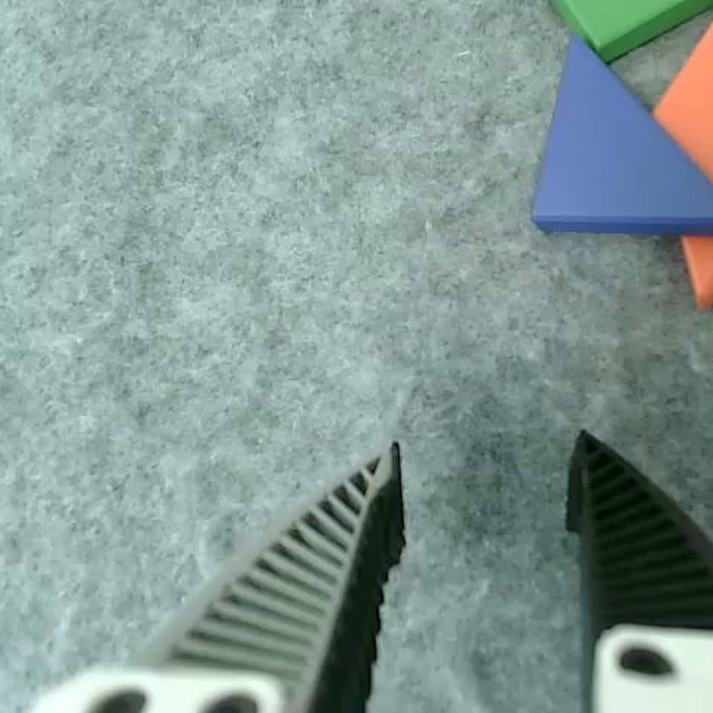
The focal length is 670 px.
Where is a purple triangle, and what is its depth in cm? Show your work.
Pixel: (626, 173)
Endpoints: (554, 231), (665, 130)
Span in the image = √((665 − 554)² + (231 − 130)²) = 150 px
True span ≈ 3.3 cm
Distance = focal length × true span ÷ span in the image = 670 × 3.3 ÷ 150 = 14.7 cm
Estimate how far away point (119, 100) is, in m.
0.187
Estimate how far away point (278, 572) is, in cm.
9.5
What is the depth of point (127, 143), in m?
0.183
